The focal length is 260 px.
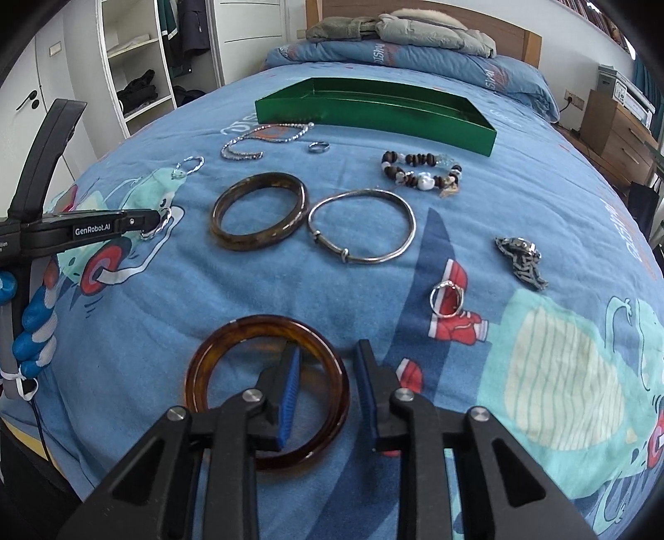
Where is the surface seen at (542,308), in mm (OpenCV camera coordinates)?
(132, 18, 115)

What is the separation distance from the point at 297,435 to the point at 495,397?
93 millimetres

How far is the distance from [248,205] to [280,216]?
32mm

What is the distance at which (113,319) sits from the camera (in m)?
0.13

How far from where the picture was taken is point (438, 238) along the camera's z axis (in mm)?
148

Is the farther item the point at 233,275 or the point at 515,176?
the point at 515,176

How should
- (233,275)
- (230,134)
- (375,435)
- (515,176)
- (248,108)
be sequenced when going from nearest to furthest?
1. (375,435)
2. (233,275)
3. (515,176)
4. (230,134)
5. (248,108)

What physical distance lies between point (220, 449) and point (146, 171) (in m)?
0.35

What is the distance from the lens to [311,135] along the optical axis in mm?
249

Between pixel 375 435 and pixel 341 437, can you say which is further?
pixel 341 437

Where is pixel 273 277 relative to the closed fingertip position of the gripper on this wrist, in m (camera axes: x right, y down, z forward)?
(-0.032, -0.038, 0.012)

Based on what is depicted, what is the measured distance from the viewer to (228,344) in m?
0.12

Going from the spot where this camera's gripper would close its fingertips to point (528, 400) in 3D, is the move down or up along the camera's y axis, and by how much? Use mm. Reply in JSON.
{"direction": "down", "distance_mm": 24}

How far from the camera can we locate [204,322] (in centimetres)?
12.8

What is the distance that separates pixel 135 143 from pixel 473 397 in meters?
0.67

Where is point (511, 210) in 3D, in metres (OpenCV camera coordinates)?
(0.153, -0.058, 0.168)

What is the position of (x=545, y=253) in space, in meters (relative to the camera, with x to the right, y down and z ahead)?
(0.165, -0.020, 0.141)

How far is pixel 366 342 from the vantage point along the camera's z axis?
4.19 inches

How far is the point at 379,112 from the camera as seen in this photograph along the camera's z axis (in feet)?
0.79

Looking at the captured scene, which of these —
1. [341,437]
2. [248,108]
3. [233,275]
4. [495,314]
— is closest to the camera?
[341,437]

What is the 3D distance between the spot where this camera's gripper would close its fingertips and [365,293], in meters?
0.03

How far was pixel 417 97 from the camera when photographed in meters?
0.36

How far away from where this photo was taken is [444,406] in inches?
3.71

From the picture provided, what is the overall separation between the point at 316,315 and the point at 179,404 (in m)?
0.09

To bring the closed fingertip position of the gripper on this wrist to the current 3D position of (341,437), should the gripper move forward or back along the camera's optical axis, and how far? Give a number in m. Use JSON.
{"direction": "back", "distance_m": 0.037}

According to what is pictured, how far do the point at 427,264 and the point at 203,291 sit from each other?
0.13 meters

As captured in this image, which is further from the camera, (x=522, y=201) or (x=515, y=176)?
(x=515, y=176)
